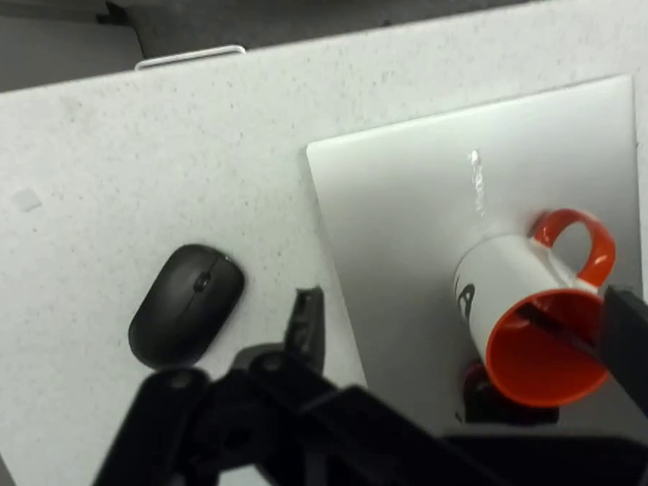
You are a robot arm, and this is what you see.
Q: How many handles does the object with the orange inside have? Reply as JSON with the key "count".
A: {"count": 1}
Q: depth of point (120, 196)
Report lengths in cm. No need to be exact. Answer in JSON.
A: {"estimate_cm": 40}
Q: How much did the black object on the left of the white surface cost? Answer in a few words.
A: Can't tell from the photo.
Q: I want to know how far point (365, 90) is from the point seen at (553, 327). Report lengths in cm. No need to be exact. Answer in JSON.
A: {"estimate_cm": 21}
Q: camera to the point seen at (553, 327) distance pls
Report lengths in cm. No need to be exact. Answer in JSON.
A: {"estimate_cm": 33}
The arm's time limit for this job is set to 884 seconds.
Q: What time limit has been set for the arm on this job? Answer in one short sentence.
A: The time limit is 884 seconds.
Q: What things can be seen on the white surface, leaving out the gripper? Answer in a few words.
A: Computer mouse, flat silver panel, mug, small dark object
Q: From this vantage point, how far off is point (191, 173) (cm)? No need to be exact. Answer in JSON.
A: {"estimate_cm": 39}
